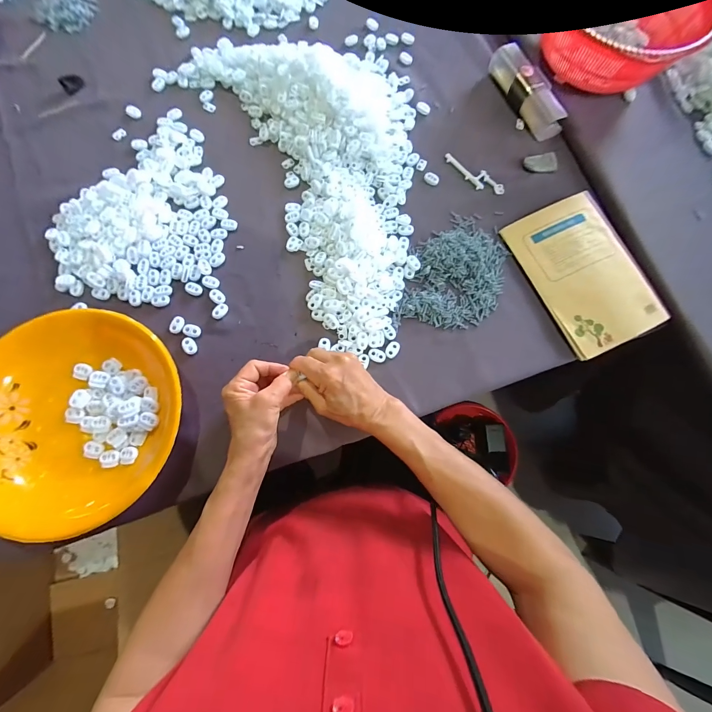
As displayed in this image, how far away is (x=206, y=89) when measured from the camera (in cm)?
51.4

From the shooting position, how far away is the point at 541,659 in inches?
8.14

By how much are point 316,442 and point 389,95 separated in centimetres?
53.8

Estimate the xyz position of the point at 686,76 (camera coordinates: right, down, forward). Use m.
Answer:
(0.527, -0.446, 0.517)

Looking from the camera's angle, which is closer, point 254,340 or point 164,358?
point 164,358

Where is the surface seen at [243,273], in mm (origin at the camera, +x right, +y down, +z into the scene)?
(-152, -111, 437)

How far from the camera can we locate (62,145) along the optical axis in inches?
19.12

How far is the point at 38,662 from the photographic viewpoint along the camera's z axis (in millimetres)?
741

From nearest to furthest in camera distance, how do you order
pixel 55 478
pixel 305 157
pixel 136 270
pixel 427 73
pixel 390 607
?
1. pixel 390 607
2. pixel 55 478
3. pixel 136 270
4. pixel 305 157
5. pixel 427 73

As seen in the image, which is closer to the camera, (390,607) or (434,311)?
(390,607)

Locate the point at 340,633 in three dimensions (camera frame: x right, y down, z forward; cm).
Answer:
(-1.1, 19.4, 22.6)

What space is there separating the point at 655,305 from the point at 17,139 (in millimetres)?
939

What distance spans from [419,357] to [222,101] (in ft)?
1.665

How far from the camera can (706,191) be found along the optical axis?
48.5cm

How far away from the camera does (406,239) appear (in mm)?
456

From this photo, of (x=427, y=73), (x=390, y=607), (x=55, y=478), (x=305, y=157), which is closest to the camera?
(x=390, y=607)

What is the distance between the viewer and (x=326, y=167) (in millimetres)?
470

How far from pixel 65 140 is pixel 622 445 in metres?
1.056

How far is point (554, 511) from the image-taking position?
0.930 metres

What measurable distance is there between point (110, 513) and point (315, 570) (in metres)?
0.227

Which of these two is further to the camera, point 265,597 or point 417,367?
point 417,367

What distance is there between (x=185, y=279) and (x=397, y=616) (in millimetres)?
436

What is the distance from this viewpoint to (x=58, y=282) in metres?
0.422
